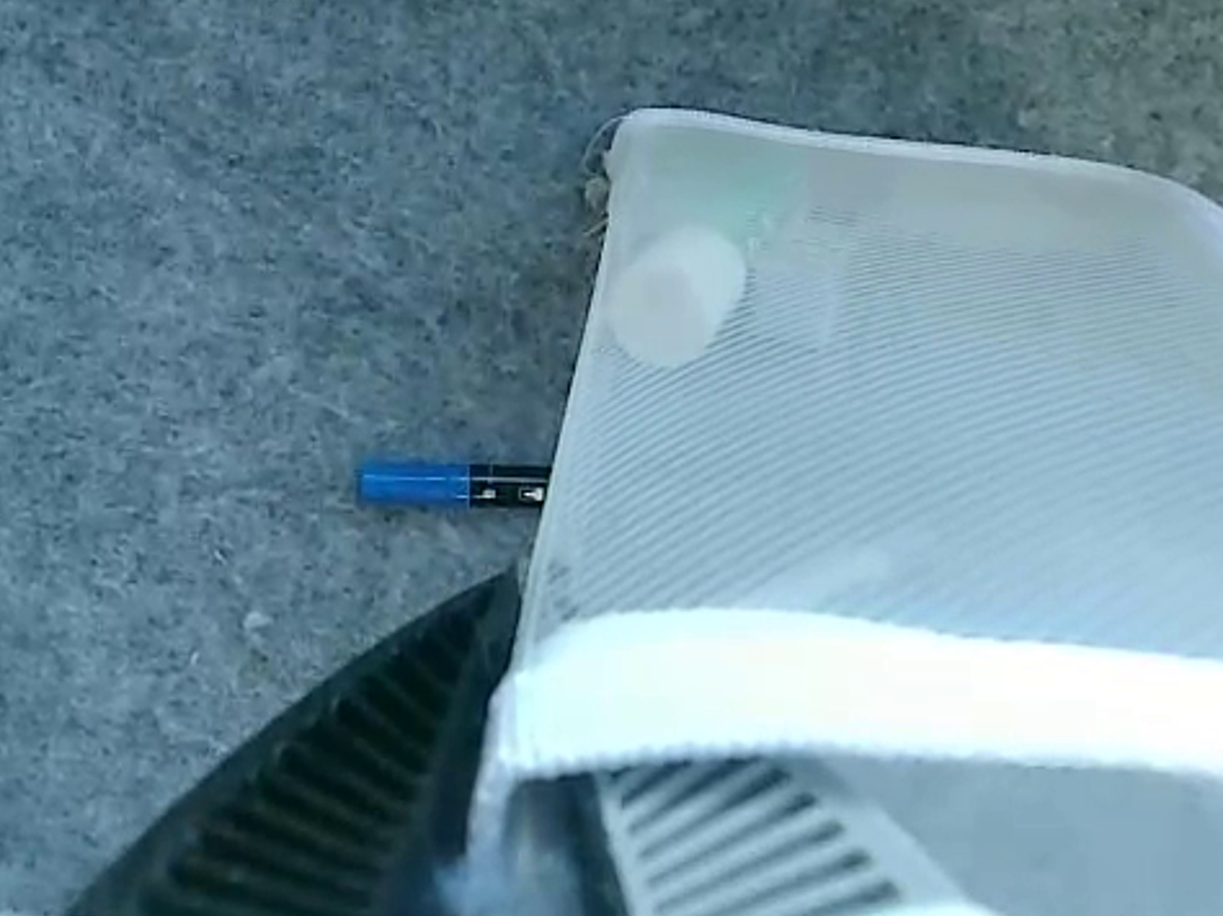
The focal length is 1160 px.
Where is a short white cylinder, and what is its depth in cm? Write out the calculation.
Position in the image: (677, 298)
Endpoints: (632, 357), (715, 233)
Apparent size = sqrt((715 - 632)^2 + (357 - 233)^2) = 149 px
True size ≈ 3.3 cm
Distance from the camera = focal length * true size / apparent size = 1160 * 3.3 / 149 = 25.7 cm
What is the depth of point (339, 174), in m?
0.261
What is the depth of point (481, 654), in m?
0.122
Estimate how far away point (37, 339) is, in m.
0.255
